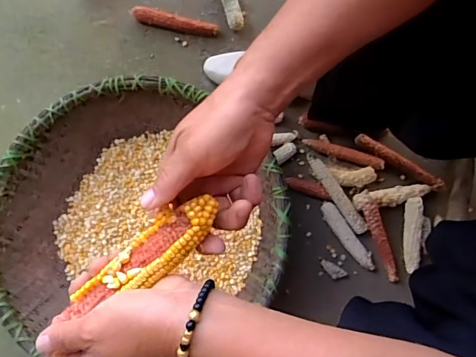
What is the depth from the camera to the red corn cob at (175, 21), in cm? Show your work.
Edges: (131, 12), (219, 33)
True size parallel to the image plane: about 18.9 cm
Size in pixels = sqrt((219 - 131)^2 + (33 - 12)^2) = 90 px
Focal length: about 420 px
Depth = focal length * true size / size in pixels = 420 * 18.9 / 90 = 88.2 cm
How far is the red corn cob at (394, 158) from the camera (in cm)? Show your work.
Edges: (356, 136), (443, 188)
True size parallel to the image plane: about 19.7 cm
Size in pixels = sqrt((443 - 356)^2 + (188 - 136)^2) = 101 px
Depth = focal length * true size / size in pixels = 420 * 19.7 / 101 = 81.9 cm
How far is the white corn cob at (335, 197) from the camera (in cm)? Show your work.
Edges: (307, 153), (364, 232)
True size parallel to the image plane: about 18.5 cm
Size in pixels = sqrt((364 - 307)^2 + (232 - 153)^2) = 97 px
Depth = focal length * true size / size in pixels = 420 * 18.5 / 97 = 80.1 cm
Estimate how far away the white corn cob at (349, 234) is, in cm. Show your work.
Edges: (322, 203), (373, 270)
True size parallel to the image plane: about 16.1 cm
Size in pixels = sqrt((373 - 322)^2 + (270 - 203)^2) = 84 px
Depth = focal length * true size / size in pixels = 420 * 16.1 / 84 = 80.5 cm
